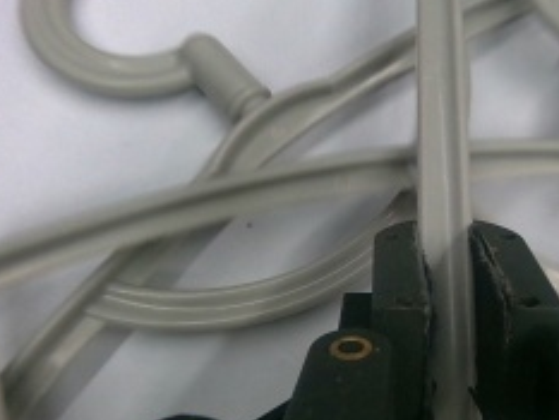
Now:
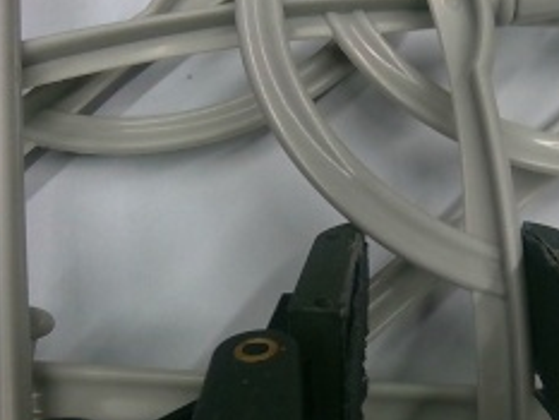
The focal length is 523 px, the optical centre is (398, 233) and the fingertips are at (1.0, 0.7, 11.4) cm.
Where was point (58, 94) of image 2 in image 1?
[121, 264]
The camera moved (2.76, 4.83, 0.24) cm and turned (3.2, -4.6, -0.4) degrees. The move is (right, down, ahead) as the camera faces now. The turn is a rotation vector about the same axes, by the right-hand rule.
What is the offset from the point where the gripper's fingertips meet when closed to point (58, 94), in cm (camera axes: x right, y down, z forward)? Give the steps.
Same point in image 1: (121, 264)
Lens distortion: small
Without the rotation = (121, 264) rotated by (-3.2, 4.6, 0.4) degrees = (171, 290)
Shift in y = 290 - 94 = 196 px
Pixels from centre = 290 - 233 = 57 px
Depth = (focal length × move down - pixels from centre × move ahead) / shift = (523 × 4.83 - 57 × 0.24) / 196 = (2526.09 - 13.68) / 196 = 2512.41 / 196 = 12.8 cm
Right of the camera = (x - centre x) × depth / focal length = (58 - 398) × 12.8 / 523 = -8.3 cm
Down from the camera = (y - centre y) × depth / focal length = (94 - 233) × 12.8 / 523 = -3.4 cm
From the fingertips = (right, down, depth) - fingertips = (-8.3, -3.4, 12.8) - (1.0, 0.7, 11.4) = (-9.3, -4.1, 1.4) cm
Would closing now pinch that exact spot? no
